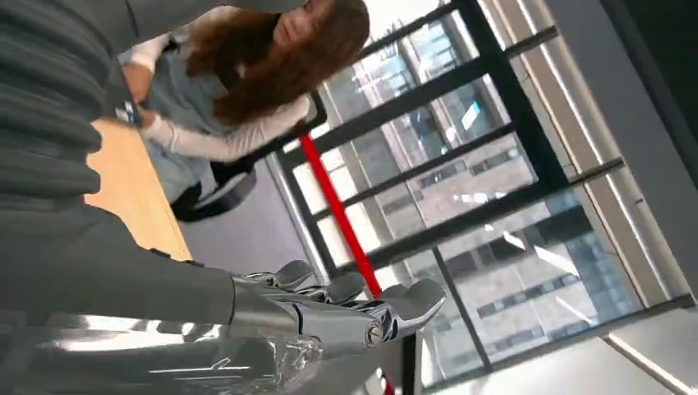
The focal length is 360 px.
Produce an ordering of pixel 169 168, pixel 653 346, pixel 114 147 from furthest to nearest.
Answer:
1. pixel 653 346
2. pixel 169 168
3. pixel 114 147

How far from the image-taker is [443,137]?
3004 millimetres

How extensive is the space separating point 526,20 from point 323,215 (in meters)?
2.337

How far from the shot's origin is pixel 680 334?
7.709ft

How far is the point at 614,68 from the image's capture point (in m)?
2.621

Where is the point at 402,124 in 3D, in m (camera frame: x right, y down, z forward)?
(0.443, -0.651, 3.065)

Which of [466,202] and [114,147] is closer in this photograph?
[114,147]

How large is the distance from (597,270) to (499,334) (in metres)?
0.919

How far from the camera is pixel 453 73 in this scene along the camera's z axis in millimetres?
2956

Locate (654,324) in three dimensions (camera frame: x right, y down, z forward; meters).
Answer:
(2.171, 0.889, 2.516)

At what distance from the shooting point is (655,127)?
8.451 ft

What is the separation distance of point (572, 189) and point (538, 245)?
51.5cm

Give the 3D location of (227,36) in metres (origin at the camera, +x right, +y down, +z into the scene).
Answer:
(-0.322, -0.428, 0.925)

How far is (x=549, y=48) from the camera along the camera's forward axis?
2801 mm

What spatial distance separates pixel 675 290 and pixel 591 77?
67.62 inches

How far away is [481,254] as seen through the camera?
9.689 ft

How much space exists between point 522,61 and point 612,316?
2.130m

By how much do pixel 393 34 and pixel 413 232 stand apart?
1.701 meters

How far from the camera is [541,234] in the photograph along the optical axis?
2859 mm

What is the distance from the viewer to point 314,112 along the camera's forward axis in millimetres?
1260

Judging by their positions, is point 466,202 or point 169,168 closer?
point 169,168

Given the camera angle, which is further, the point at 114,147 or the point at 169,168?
the point at 169,168

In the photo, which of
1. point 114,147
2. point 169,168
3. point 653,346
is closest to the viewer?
point 114,147
